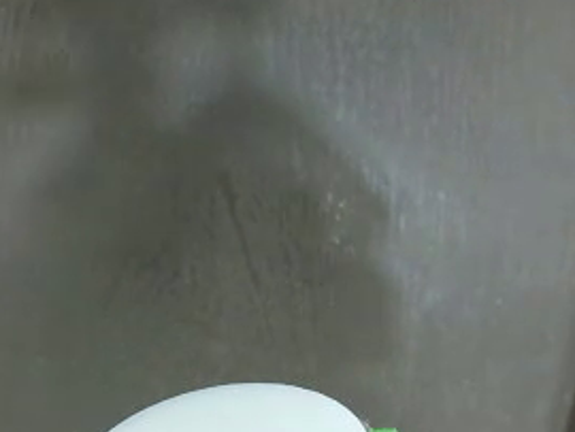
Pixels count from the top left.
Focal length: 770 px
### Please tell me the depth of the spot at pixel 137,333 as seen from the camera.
The distance between the lens and the spot at pixel 137,333 is 9.3 inches.

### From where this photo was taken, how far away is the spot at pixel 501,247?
The spot at pixel 501,247 has a depth from the camera of 9.6 inches.

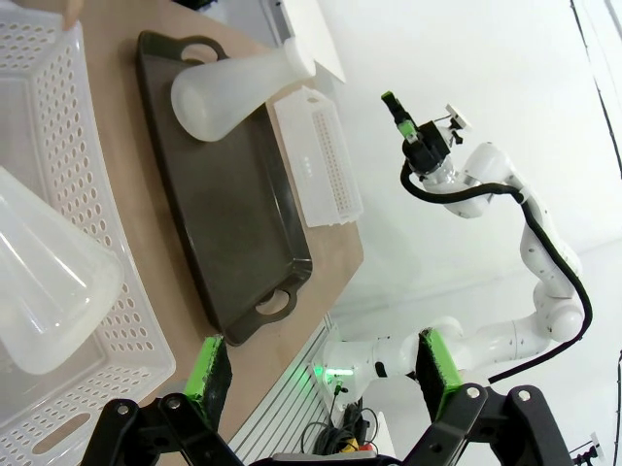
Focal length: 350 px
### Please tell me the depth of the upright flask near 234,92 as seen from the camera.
The distance between the lens and the upright flask near 234,92 is 14.8 inches.

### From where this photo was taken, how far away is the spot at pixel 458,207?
The spot at pixel 458,207 has a depth from the camera of 26.9 inches.

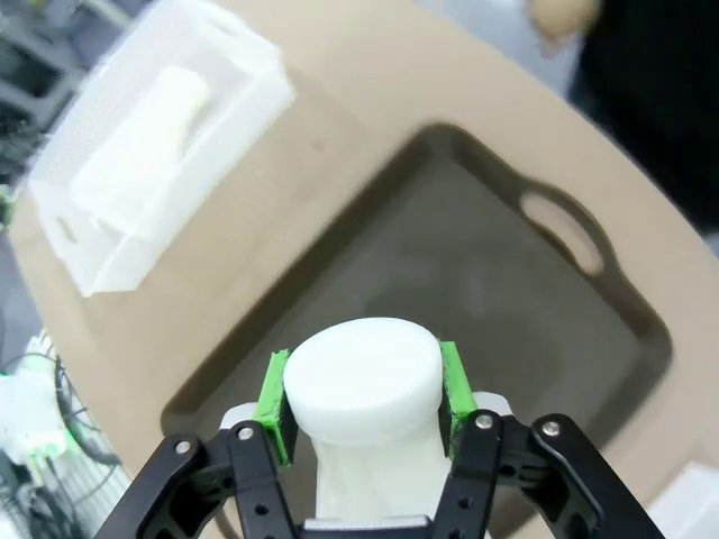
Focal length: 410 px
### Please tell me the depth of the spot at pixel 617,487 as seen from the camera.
The distance between the lens and the spot at pixel 617,487 is 2.8 inches.

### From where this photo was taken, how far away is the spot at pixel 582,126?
The spot at pixel 582,126 has a depth from the camera of 12.3 inches.

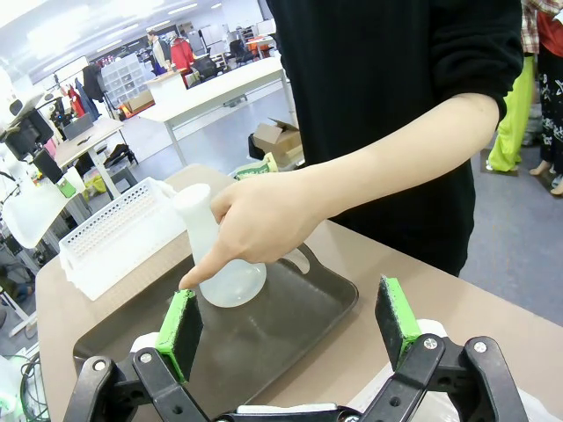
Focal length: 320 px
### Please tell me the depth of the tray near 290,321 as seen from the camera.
The distance between the lens and the tray near 290,321 is 15.9 inches.

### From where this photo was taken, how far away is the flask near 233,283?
The flask near 233,283 has a depth from the camera of 16.7 inches.

